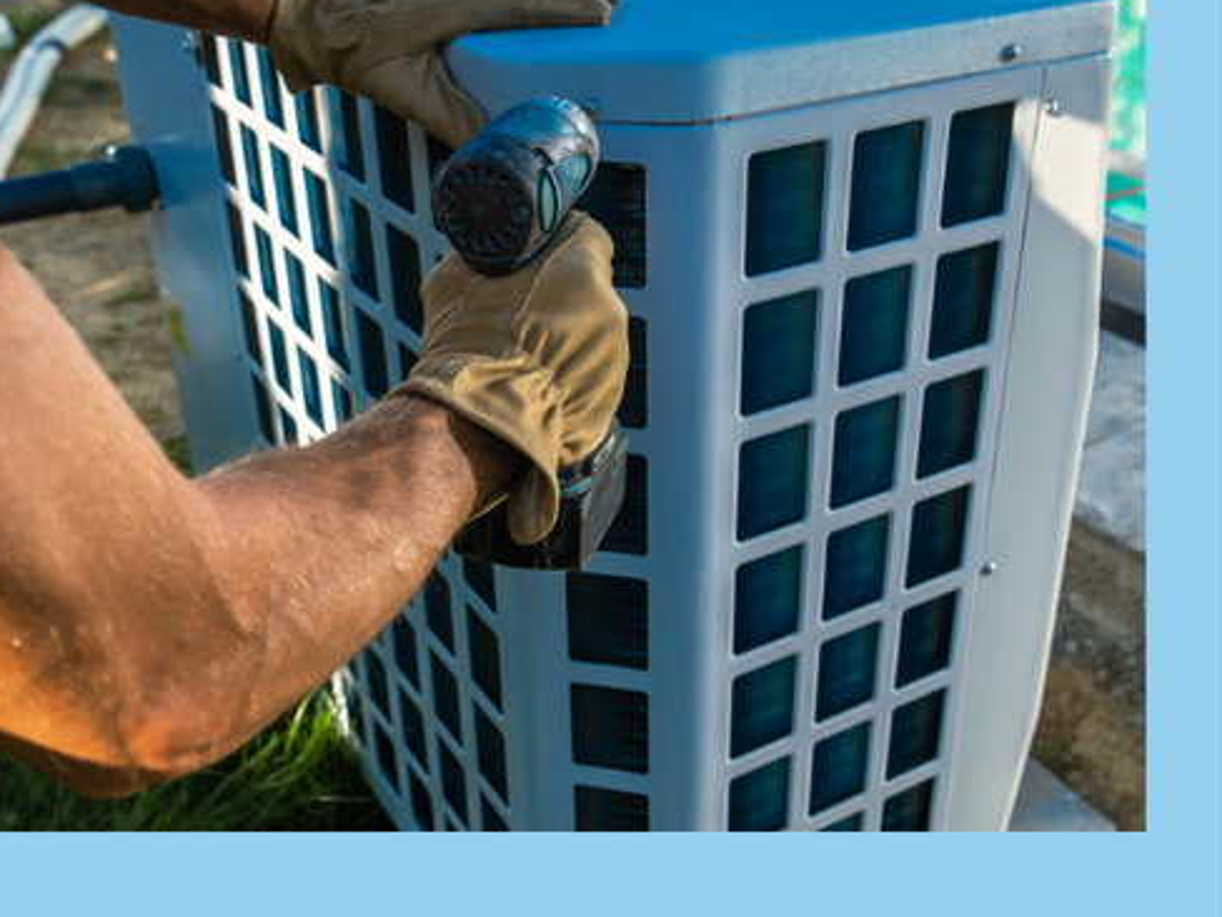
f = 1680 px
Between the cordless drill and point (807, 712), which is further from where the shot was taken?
Point (807, 712).
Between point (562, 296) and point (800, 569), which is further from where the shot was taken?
Point (800, 569).
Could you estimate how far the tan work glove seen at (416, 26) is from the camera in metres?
Around 0.893m.
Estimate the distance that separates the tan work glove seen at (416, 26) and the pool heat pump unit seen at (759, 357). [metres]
Around 0.252m.
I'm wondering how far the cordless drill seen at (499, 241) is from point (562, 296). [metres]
Around 0.043m.
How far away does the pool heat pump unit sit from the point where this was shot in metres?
Around 0.877m.
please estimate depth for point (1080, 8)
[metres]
Around 0.871m.
